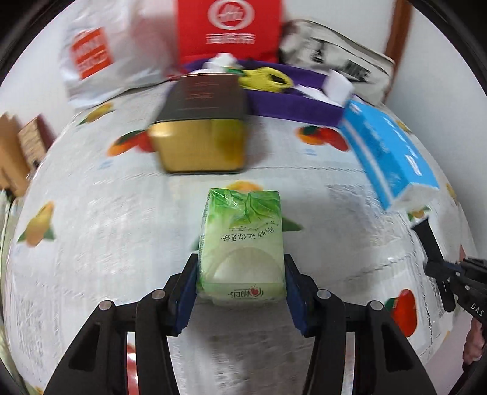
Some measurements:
From the viewpoint of someone looking back toward the camera, is the blue pack at 389,154 left of the small green tissue pack at 240,240?
A) no
B) yes
-> B
With the photo rotated by two full turns, is the blue pack at 389,154 to the right or left of the small green tissue pack at 240,240?
A) left
B) right
-> B
If a horizontal line swept down the image from its top edge, which would it touch first, the blue pack at 389,154 or the small green tissue pack at 240,240?
A) the blue pack
B) the small green tissue pack
-> A
